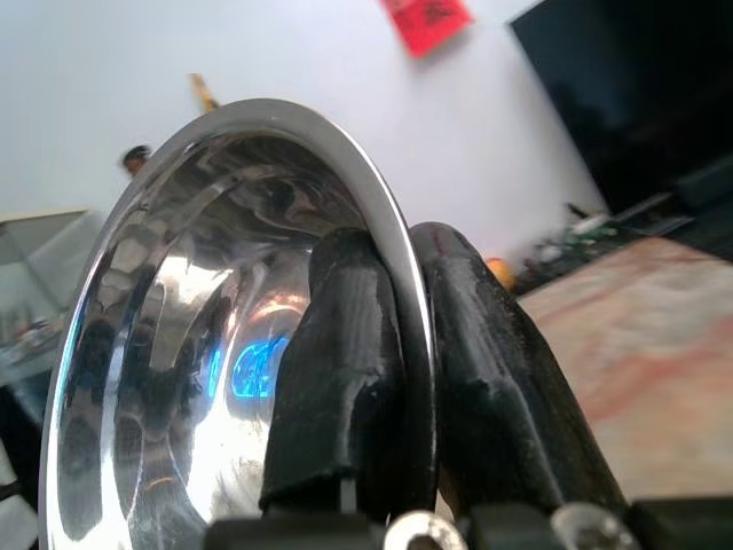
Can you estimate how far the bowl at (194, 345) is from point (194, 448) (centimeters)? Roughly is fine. 4 cm
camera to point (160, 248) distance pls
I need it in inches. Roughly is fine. 6 in
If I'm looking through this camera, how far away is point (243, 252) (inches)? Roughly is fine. 6 in
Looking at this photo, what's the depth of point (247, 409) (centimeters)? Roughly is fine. 16 cm
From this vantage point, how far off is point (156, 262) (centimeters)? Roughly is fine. 16 cm
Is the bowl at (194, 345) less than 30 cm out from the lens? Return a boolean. True
